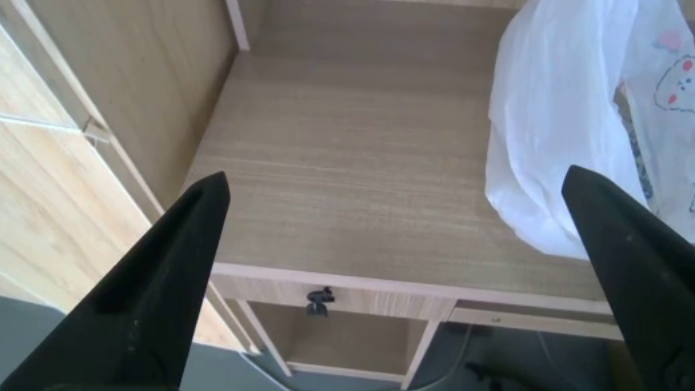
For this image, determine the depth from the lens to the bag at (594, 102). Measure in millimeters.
347 mm

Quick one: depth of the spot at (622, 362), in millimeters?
975 mm

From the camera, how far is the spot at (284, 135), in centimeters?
52 cm

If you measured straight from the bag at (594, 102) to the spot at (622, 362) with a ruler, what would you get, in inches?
35 in

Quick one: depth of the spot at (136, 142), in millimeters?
440 mm

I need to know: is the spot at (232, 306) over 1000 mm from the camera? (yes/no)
no

